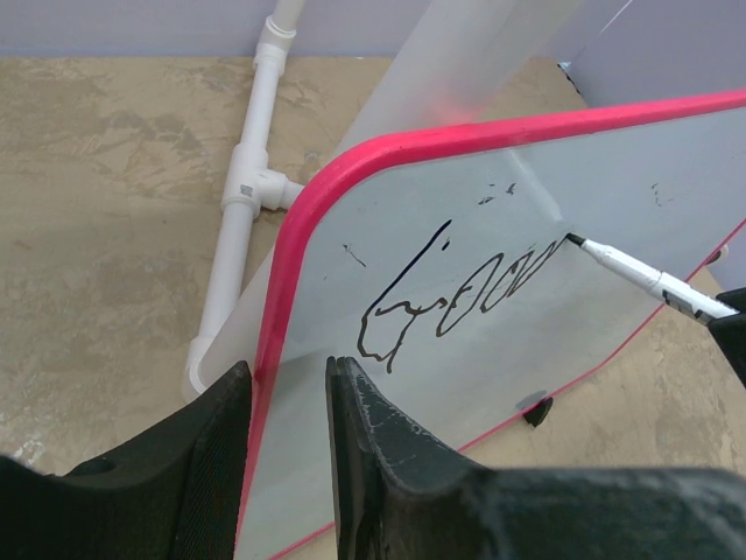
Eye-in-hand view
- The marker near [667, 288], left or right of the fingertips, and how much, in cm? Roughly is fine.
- right: 13 cm
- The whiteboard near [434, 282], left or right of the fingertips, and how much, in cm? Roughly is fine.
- right: 4 cm
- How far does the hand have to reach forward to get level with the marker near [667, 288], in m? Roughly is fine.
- 0.04 m
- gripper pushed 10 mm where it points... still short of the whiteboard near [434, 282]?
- yes
